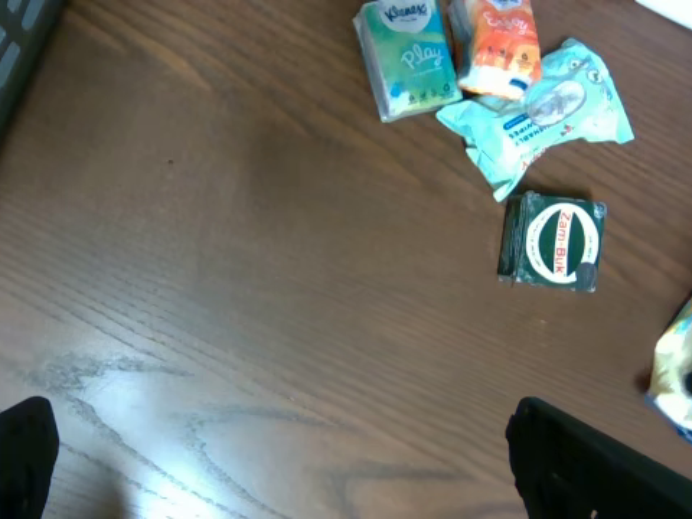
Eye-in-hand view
If the two vertical halves of the frame changed places, would the snack bag located at (495,29) be found to the left of the centre line?
=> yes
If a spotlight crossed the photo starting at the left edge, would it light the snack bag located at (495,29) after or before lighting the centre?
=> after
